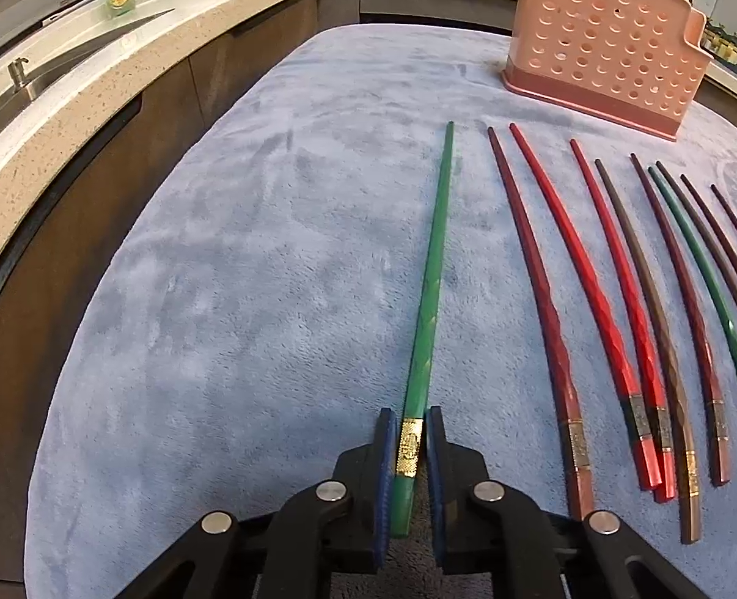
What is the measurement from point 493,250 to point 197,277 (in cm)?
14.0

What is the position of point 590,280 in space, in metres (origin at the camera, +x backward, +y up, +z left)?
(-0.152, 0.010, -0.102)

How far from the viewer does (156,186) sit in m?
0.34

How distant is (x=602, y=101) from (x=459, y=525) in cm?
34.5

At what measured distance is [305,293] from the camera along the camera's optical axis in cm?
15.8

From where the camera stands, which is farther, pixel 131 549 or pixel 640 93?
pixel 640 93

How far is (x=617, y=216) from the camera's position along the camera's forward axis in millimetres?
186

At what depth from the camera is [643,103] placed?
0.24 metres

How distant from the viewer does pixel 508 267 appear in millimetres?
163

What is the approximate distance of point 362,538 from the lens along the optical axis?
0.215 feet

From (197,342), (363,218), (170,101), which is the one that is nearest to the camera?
(197,342)

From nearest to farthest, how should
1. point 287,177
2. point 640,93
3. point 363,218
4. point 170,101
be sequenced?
1. point 363,218
2. point 287,177
3. point 640,93
4. point 170,101

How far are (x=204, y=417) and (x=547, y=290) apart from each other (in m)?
0.15

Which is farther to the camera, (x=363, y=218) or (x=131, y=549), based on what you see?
(x=363, y=218)

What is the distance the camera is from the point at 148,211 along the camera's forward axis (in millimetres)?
198

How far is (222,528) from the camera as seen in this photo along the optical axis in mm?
64

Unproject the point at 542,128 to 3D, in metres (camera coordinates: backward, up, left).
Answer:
(-0.239, 0.131, -0.127)

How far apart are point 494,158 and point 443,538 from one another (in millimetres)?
212

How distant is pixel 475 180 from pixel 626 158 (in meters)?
0.14

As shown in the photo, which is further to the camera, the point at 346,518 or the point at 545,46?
the point at 545,46

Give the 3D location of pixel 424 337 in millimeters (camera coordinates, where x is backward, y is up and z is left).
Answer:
(-143, -14, -21)

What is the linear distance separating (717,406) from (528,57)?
0.29 m

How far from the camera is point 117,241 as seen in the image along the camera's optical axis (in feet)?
0.95
